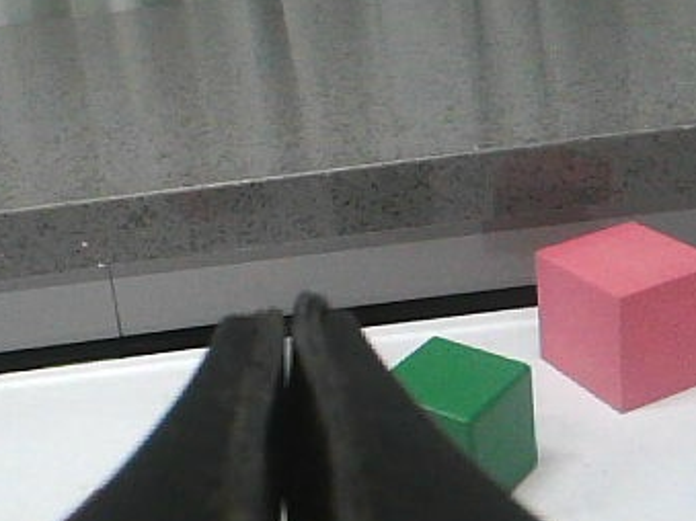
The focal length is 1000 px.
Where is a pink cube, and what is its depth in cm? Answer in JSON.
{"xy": [633, 298], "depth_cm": 44.7}
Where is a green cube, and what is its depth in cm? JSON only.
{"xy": [477, 394], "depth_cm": 40.6}
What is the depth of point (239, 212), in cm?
54.1
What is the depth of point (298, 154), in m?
0.564
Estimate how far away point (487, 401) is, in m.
0.401
